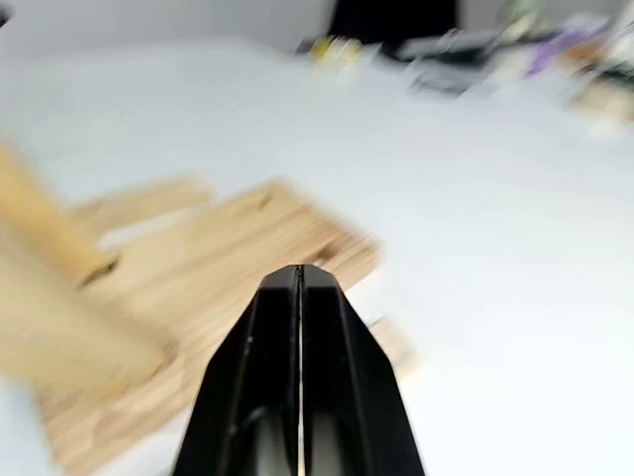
Compute the depth of pixel 279,226 in camera coordinates. 251 millimetres.
Along the viewing direction, how far away is the board @ 227,248? 229 millimetres.
Which has the larger depth value, pixel 603,385 or pixel 72,458? Pixel 603,385.
